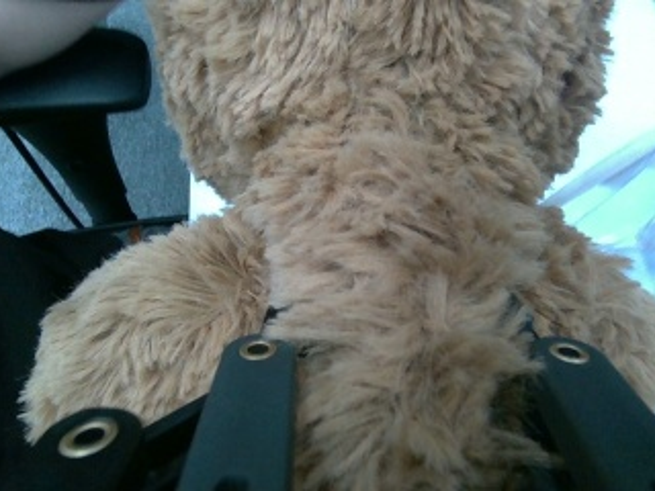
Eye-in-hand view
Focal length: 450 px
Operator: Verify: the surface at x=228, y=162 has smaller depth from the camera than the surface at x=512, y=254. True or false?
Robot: false
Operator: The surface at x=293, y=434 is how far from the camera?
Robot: 0.057 meters
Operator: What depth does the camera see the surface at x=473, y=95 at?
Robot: 0.086 meters
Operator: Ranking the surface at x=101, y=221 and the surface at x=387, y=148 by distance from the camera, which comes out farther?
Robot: the surface at x=101, y=221
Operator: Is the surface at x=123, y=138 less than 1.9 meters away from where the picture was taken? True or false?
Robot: true
